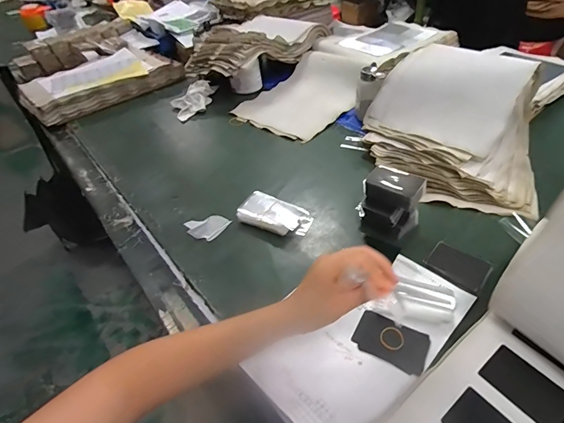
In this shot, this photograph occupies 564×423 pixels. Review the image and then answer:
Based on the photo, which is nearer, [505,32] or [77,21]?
[505,32]

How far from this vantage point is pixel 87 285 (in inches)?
65.63

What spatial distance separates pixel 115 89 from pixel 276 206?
32.09 inches

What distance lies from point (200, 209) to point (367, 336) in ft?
1.360

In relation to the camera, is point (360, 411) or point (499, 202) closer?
point (360, 411)

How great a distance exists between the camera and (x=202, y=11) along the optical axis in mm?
1615

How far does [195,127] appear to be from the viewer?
1001mm

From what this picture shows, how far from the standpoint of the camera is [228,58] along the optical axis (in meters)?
1.053

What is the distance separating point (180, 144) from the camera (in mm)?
942

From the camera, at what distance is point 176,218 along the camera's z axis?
0.720 meters

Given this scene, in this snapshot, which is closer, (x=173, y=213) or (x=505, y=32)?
(x=173, y=213)

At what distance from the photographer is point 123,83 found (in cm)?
118.9

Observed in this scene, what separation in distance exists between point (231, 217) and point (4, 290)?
5.067 ft

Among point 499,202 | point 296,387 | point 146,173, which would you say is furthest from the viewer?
point 146,173

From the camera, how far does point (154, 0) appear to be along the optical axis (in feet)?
6.124

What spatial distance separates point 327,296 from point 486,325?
21.6cm

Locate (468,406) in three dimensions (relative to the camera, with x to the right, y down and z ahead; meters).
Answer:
(0.197, 0.207, 0.360)

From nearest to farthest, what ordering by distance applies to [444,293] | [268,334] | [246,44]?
[268,334] < [444,293] < [246,44]

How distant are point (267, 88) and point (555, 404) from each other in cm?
104.4

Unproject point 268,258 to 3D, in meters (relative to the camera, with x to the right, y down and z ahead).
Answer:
(-0.022, 0.082, 0.616)

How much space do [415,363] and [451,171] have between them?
39.0 cm

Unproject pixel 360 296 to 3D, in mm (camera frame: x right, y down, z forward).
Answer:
(83, 90, 370)

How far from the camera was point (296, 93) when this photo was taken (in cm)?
106.8
